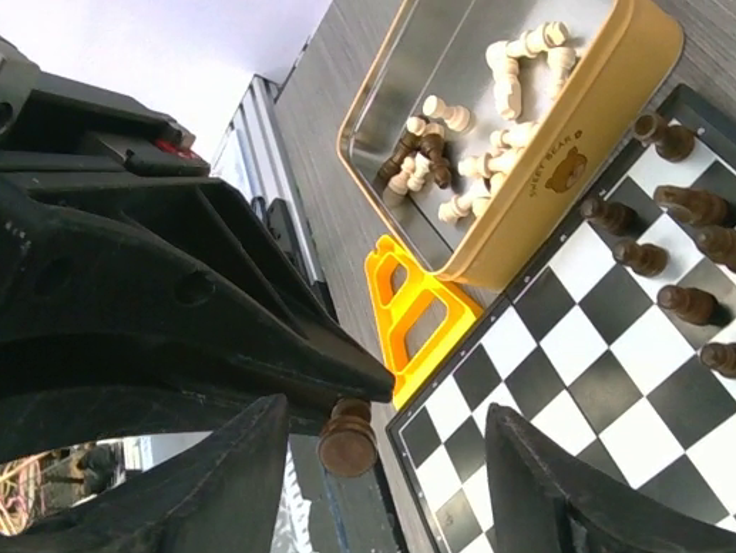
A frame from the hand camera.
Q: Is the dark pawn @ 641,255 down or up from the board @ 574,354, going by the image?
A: up
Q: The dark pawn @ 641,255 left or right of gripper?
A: right
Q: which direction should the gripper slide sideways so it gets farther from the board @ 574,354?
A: left
